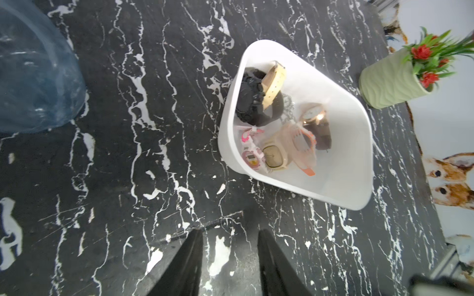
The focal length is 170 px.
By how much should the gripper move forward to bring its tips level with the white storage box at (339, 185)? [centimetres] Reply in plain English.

The axial distance from the jaws to the white storage box at (339, 185) is 15.3 centimetres.

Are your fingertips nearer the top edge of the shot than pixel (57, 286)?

Yes.

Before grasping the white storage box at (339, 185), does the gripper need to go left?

no

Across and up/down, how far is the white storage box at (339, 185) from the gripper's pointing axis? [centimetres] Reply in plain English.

The in-plane displacement from the gripper axis to the white storage box at (339, 185) amounts to 17.9 centimetres to the right and 9.3 centimetres down.

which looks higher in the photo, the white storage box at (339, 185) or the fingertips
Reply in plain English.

In the photo, the white storage box at (339, 185) appears higher than the fingertips.

